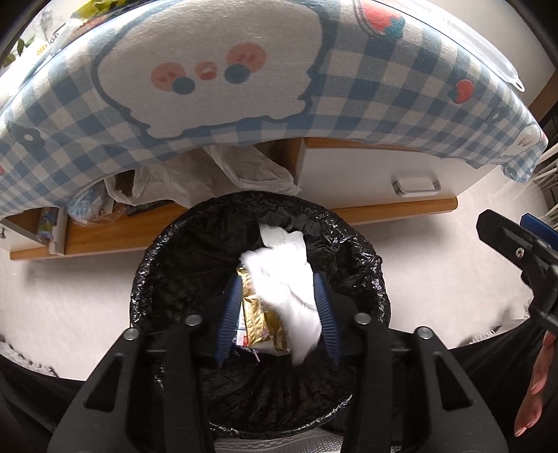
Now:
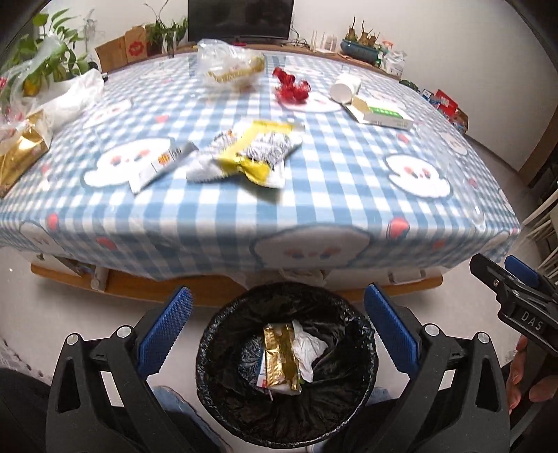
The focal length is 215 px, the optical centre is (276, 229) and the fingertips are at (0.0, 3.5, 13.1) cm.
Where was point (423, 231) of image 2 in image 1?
[434, 39]
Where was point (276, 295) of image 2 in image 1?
[230, 213]
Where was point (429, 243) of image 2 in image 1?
[450, 76]
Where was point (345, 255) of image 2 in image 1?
[283, 73]
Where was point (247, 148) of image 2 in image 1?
out of view
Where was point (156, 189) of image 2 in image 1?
out of view
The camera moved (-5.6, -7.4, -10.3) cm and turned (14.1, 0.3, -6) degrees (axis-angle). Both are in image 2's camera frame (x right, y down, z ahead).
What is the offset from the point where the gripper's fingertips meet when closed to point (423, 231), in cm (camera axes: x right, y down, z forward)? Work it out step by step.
Same point in image 1: (434, 39)
Lens distortion: too large to triangulate
Depth by eye ≈ 17.4 cm
Right of the camera ≈ 14.3 cm
Down from the camera ≈ 0.2 cm
Offset = (right, down, depth) − fingertips = (14.3, 0.2, 17.4) − (0.0, 3.5, 13.1) = (14.3, -3.3, 4.3) cm
Between the fingers? no
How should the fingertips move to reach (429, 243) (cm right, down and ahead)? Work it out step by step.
Same point in image 1: (450, 76)
Lens distortion: too large to triangulate
Depth by eye ≈ 18.6 cm
Right of the camera ≈ 16.2 cm
Down from the camera ≈ 1.5 cm
Offset = (right, down, depth) − fingertips = (16.2, 1.5, 18.6) − (0.0, 3.5, 13.1) = (16.2, -2.0, 5.5) cm
Between the fingers? no
